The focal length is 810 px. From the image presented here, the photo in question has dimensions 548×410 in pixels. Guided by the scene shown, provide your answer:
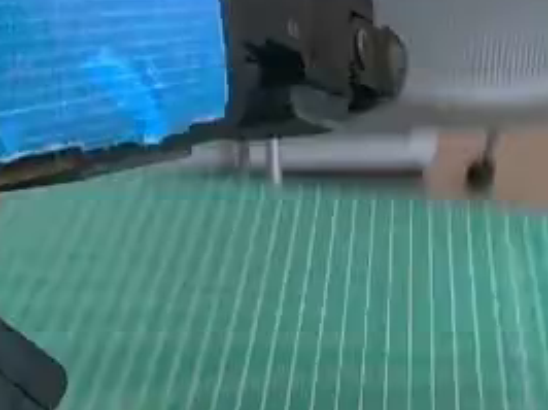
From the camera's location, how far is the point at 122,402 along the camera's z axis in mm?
304

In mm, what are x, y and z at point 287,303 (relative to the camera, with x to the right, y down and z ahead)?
(6, 43, 352)

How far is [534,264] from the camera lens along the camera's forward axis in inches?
15.00

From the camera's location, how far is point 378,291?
36.1 cm

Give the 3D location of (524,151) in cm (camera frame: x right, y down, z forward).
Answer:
(43.2, -9.0, 143.7)

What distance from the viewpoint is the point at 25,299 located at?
1.129ft

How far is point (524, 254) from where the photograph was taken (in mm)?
386

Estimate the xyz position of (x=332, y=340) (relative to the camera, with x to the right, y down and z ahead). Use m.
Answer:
(0.024, 0.057, 0.336)

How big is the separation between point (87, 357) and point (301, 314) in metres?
0.092

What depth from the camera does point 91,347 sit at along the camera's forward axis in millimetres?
326

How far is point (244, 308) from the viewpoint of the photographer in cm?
34.8

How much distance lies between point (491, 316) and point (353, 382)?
2.91 inches

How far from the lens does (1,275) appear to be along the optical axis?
35.6 cm

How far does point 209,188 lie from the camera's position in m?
0.414
